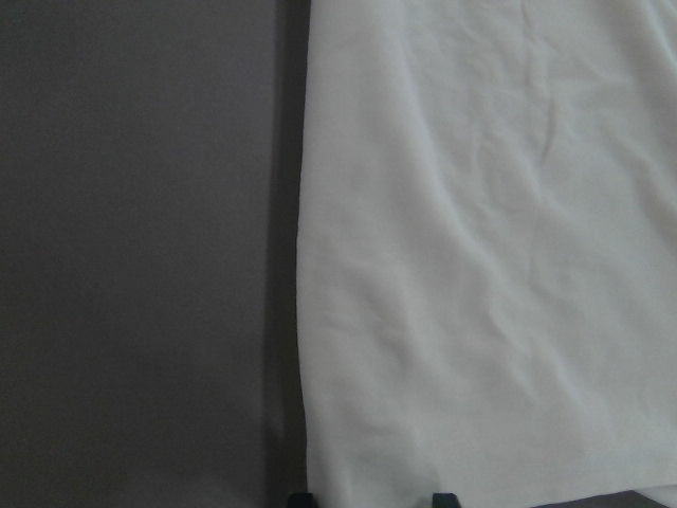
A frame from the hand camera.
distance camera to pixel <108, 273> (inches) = 6
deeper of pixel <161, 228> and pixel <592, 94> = pixel <592, 94>
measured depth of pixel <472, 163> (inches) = 7
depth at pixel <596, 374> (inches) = 8
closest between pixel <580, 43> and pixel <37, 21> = pixel <37, 21>
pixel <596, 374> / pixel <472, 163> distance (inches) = 4
